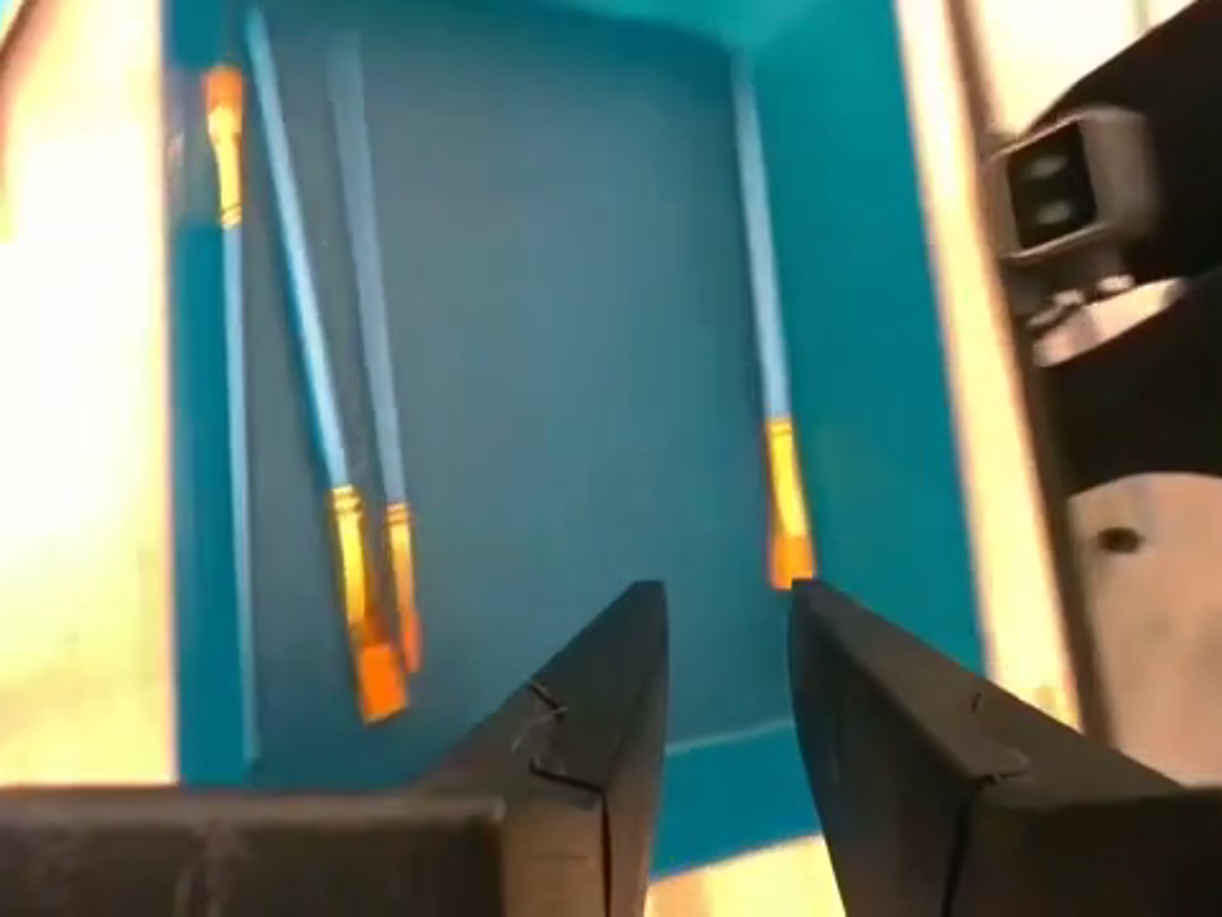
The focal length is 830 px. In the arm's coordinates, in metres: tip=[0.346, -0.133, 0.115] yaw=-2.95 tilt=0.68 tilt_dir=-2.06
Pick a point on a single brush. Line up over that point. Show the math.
Single brush: at (772, 436)
Going straight down, the gripper lands at: (482, 605)
Offset right in the image: about 0.092 m
Offset up in the image: about 0.054 m
Image right, in the arm's axes = (cos(yaw), sin(yaw)) = (cos(-2.95), sin(-2.95)) = (-0.982, -0.190)
Image up, in the arm's axes = (-sin(yaw), cos(yaw)) = (0.190, -0.982)
Move = offset right * image right + offset up * image up = 0.092 * (-0.982, -0.190) + 0.054 * (0.190, -0.982) = (-0.080, -0.071) m
Target = tip + move = (0.346, -0.133) + (-0.080, -0.071) = (0.266, -0.204) m
Distance to move = sqrt((-0.080)^2 + (-0.071)^2) = 0.107 m
Already lined up (within 0.02 m)? 0.107 >= 0.02, so no
